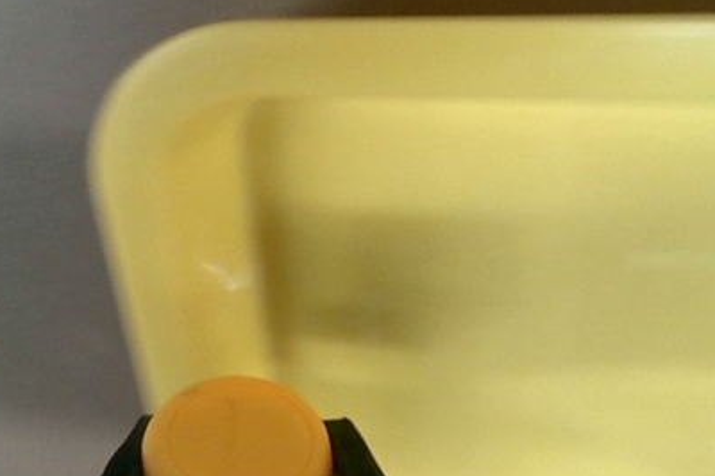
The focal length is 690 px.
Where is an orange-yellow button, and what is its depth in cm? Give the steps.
Pixel: (236, 450)
Opposite edges: (143, 458), (331, 458)
Size in pixels = 331 − 143 = 188 px
True size ≈ 3.7 cm
Distance = focal length × true size ÷ size in pixels = 690 × 3.7 ÷ 188 = 13.6 cm
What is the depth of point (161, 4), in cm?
15.5
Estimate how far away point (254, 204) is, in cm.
17.9
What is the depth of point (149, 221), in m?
0.159
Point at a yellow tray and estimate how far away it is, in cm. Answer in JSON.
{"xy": [549, 249], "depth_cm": 16.8}
